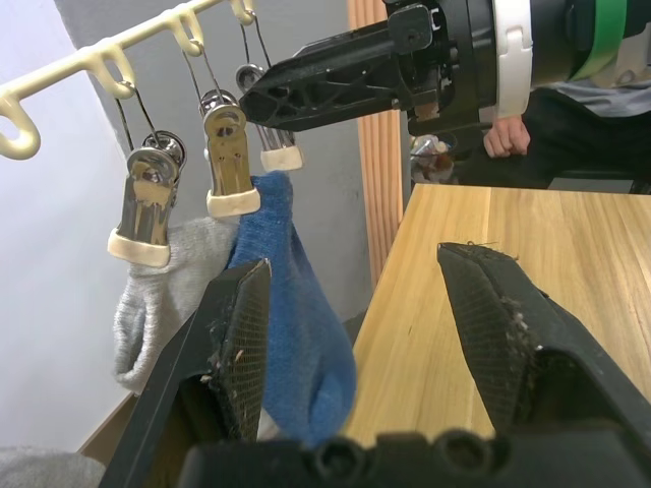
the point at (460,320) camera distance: 94 millimeters.
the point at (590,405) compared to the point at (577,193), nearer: The point at (590,405).
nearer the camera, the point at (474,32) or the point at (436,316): The point at (474,32).
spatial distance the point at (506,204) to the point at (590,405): 467 millimeters.
